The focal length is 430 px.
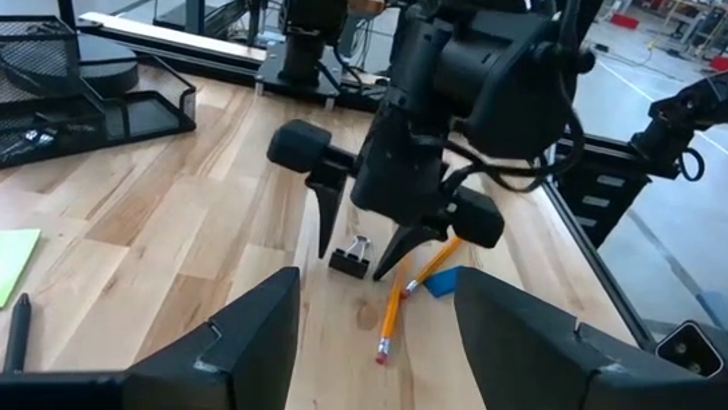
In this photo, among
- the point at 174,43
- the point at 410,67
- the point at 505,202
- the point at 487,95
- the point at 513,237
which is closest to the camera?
the point at 487,95

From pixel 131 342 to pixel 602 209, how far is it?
2.483 feet

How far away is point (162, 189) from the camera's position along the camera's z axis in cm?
41.7

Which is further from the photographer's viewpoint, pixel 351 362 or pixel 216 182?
pixel 216 182

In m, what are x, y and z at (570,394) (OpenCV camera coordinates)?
(0.030, 0.028, 0.063)

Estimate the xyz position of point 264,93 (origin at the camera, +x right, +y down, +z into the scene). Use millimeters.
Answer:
(-152, -169, 655)

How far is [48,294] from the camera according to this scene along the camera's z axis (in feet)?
0.962

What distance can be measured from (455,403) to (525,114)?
0.201m

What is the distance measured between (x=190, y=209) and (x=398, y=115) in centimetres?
22.4

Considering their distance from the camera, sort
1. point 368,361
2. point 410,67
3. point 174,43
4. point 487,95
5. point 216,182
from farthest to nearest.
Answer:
point 174,43 > point 216,182 > point 368,361 > point 410,67 > point 487,95

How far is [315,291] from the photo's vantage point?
0.358 m

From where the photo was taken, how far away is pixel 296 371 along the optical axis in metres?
0.294

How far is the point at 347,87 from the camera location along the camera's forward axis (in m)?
0.680

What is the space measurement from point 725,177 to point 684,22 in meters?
2.406

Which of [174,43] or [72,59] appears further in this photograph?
[174,43]

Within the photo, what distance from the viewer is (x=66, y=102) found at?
1.430ft

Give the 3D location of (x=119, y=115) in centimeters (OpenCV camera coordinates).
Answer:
(-25.9, -9.4, 44.9)

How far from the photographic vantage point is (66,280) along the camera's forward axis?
30.6cm

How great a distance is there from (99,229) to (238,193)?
0.132m

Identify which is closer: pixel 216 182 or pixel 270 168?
pixel 216 182

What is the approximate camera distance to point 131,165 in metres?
0.437

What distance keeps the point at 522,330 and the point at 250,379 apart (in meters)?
0.046

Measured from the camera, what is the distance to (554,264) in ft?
1.544
